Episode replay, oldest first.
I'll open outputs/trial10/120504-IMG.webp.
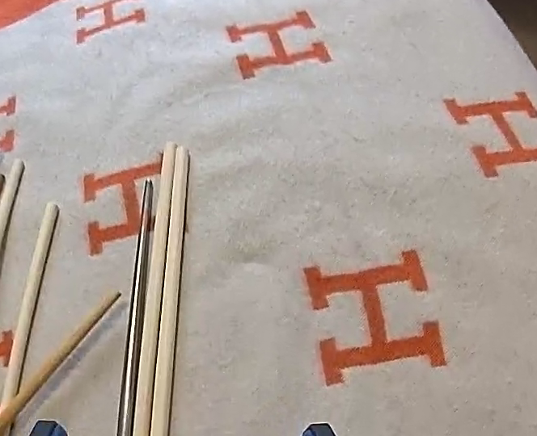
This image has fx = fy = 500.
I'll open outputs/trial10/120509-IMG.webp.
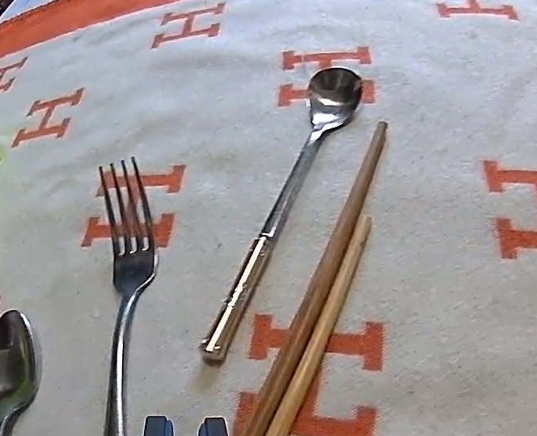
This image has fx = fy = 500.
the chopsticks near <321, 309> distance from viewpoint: 16.4 cm
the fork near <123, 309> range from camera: 18.6 cm
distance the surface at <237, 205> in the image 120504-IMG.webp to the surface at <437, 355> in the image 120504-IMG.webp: 10.0 cm
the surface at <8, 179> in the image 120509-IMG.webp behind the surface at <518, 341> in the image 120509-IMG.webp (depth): 12.4 cm
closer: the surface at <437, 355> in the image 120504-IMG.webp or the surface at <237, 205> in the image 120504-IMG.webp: The surface at <437, 355> in the image 120504-IMG.webp
